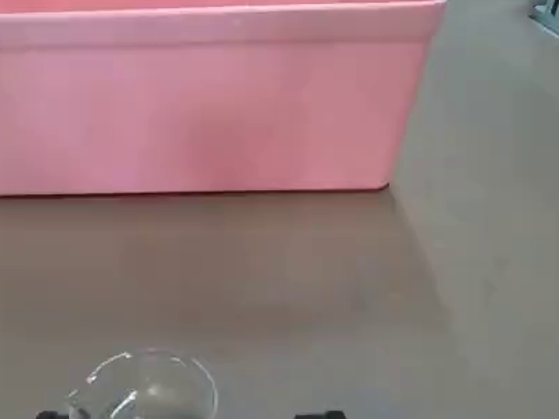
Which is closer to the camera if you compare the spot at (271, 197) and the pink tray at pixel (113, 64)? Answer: Should be the pink tray at pixel (113, 64).
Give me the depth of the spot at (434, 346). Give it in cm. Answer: I'd say 21.7 centimeters.
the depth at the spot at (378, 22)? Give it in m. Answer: I'd estimate 0.254 meters.
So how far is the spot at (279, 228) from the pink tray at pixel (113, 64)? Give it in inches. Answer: Roughly 4.5 inches in a straight line.
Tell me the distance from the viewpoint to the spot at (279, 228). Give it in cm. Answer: 28.4 centimeters, roughly.
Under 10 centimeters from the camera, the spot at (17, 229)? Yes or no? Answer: No.
